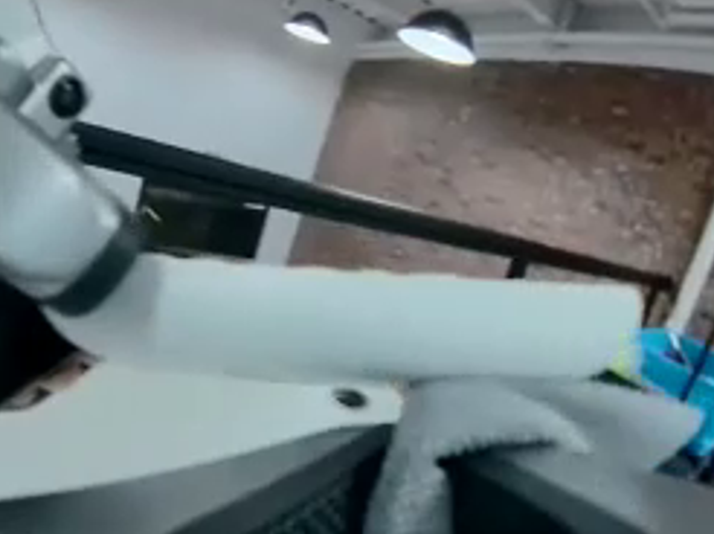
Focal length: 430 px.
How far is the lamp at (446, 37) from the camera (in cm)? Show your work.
Physical span ≈ 42.6 cm
Opposite edges: (411, 23), (475, 49)
Span in pixels = sqrt((475 - 411)^2 + (49 - 23)^2) = 69 px
Distance from the camera = focal length * physical span / span in pixels = 430 * 42.6 / 69 = 265.5 cm
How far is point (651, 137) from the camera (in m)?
2.754
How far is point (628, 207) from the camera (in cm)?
279.7
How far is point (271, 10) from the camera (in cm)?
528.2
